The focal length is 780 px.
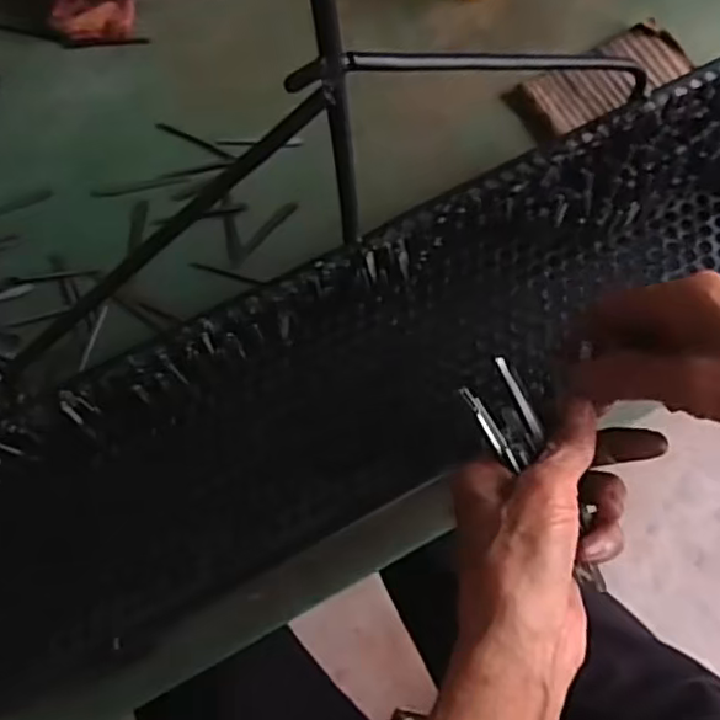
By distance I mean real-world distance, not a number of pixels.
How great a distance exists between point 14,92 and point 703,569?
3.318ft

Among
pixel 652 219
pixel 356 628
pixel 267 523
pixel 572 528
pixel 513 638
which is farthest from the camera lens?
pixel 356 628

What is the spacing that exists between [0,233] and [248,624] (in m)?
0.318

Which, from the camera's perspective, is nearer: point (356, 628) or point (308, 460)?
point (308, 460)

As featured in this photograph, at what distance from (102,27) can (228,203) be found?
7.49 inches

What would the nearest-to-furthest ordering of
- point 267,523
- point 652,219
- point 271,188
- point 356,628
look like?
1. point 267,523
2. point 652,219
3. point 271,188
4. point 356,628

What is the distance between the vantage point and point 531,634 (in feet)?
1.009

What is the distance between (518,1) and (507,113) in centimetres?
11.0

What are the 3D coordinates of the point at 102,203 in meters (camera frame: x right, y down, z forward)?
(-0.184, -0.112, 0.551)

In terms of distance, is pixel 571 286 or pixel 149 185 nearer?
pixel 571 286

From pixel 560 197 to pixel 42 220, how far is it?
35.3cm

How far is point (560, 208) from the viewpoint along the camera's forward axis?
1.499ft

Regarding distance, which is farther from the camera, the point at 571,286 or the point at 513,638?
the point at 571,286

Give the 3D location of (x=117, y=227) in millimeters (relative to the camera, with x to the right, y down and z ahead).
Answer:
(-172, -95, 548)

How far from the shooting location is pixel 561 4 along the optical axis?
607 mm

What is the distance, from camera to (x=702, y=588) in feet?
3.527

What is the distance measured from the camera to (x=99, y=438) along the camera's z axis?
438mm

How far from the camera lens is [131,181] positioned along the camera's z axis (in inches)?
22.03

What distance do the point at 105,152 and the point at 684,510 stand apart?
0.882 m

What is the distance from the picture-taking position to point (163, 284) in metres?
0.533

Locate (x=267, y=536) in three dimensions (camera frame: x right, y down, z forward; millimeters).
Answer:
(-49, 94, 419)

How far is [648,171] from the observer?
0.453 m

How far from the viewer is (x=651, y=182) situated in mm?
451
